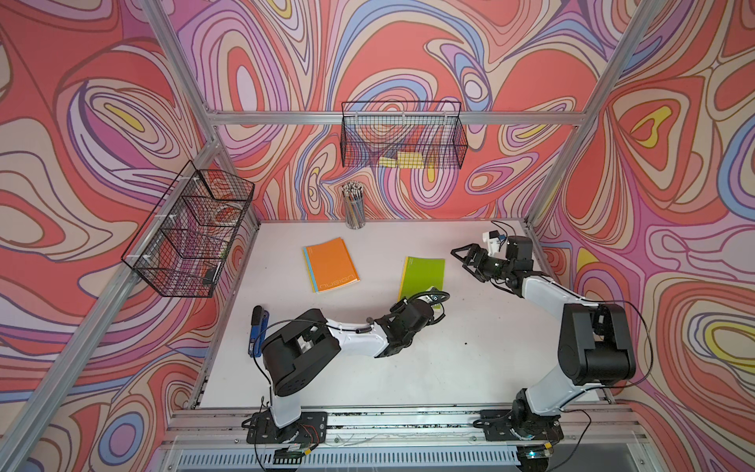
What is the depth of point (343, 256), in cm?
107.5
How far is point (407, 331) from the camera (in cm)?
67.9
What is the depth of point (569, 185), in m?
1.03
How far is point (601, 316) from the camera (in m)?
0.51
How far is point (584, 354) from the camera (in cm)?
47.0
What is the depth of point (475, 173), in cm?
109.7
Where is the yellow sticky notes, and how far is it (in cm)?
(411, 161), 84.1 cm
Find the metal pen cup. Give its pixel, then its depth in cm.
(354, 199), 109.0 cm
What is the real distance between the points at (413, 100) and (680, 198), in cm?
71.4
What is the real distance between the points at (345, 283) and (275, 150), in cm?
52.8
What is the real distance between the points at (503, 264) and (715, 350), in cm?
43.1
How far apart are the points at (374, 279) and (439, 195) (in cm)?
44.6
